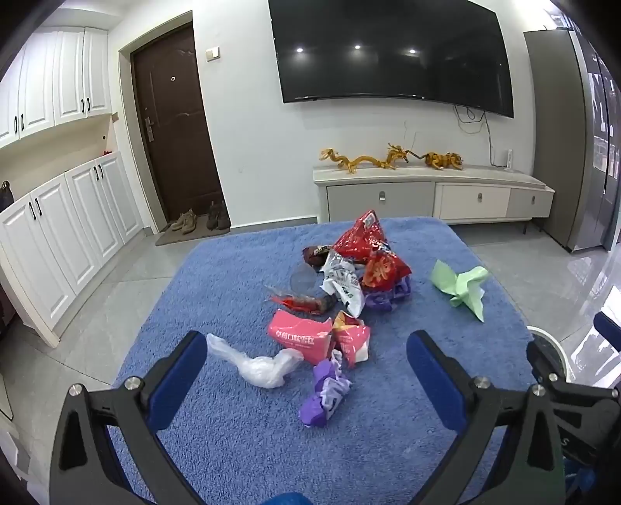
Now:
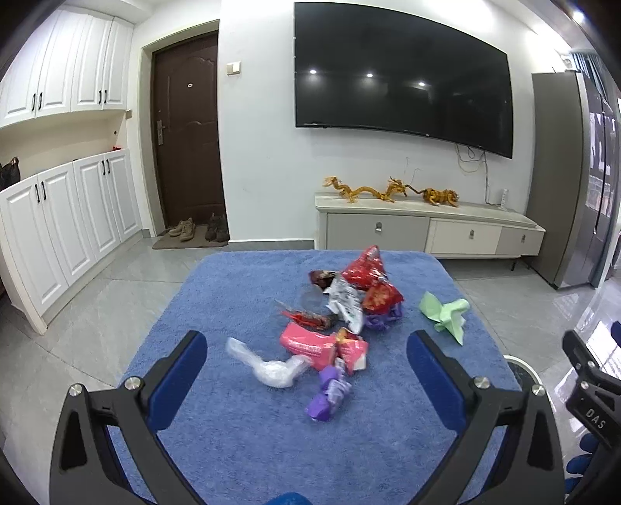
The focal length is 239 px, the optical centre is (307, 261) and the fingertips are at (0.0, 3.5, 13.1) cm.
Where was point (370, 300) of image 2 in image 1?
[370, 275]
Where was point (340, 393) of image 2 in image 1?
[337, 394]
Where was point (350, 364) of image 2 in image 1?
[351, 356]
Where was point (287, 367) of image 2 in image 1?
[274, 365]
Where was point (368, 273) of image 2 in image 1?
[366, 243]
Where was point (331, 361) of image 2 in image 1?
[327, 353]
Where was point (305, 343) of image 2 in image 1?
[295, 334]
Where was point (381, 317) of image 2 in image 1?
[386, 294]
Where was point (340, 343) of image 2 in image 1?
[338, 331]
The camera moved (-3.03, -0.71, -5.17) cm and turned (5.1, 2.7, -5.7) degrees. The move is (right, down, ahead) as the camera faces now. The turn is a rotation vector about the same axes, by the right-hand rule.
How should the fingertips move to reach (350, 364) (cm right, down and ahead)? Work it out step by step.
Match in image 1: (351, 356)
Lens distortion: too large to triangulate
Estimated depth: about 27.6 cm
Right of the camera: about 5.5 cm
Down from the camera: about 13.0 cm
Offset = (right, down, depth) - fingertips = (5.5, 13.0, 27.6) - (0.0, 3.5, 13.1) = (5.5, 9.5, 14.5) cm
Would closing now pinch that exact spot? no
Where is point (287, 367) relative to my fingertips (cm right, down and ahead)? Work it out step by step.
Match in image 1: (274, 365)
Lens distortion: small
Corrected for the turn = (274, 365) rotated by (-5.1, -2.7, 5.7) degrees = (249, 388)
Parallax in x = 249 - 287 = -38 px
Pixels from centre = 249 - 307 = -58 px
Depth = (focal length * move right - pixels from centre * move ahead) / parallax = (239 * (-3.03) - (-58) * (-5.17)) / (-38) = (-724.17 - 299.86) / (-38) = -1024.03 / (-38) = 26.9 cm
Right of the camera: about -2.4 cm
Down from the camera: about 12.8 cm
Offset = (right, down, depth) - fingertips = (-2.4, 12.8, 26.9) - (0.0, 3.5, 13.1) = (-2.4, 9.3, 13.8) cm
Would closing now pinch that exact spot? no
